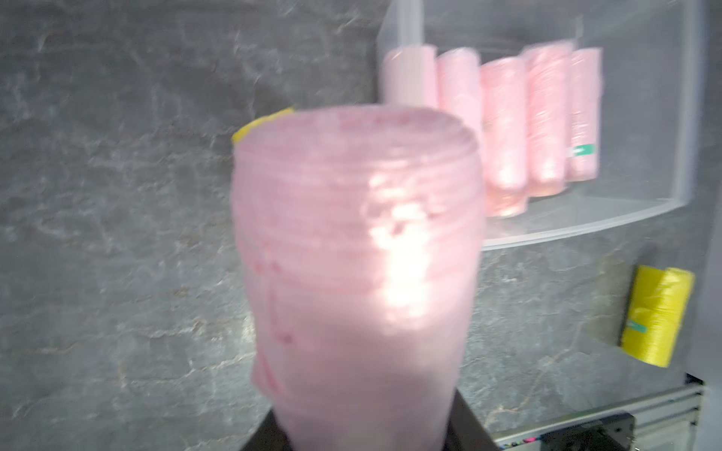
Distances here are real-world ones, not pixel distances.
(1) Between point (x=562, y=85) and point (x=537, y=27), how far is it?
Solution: 9.1 centimetres
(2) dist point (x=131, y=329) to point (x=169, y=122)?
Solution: 16.0 centimetres
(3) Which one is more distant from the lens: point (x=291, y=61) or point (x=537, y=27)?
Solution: point (x=537, y=27)
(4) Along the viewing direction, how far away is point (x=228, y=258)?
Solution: 22.1 centimetres
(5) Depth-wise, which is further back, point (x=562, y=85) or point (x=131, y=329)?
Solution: point (x=562, y=85)
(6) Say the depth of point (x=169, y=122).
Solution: 19.9 centimetres
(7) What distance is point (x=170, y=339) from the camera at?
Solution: 21.5 centimetres
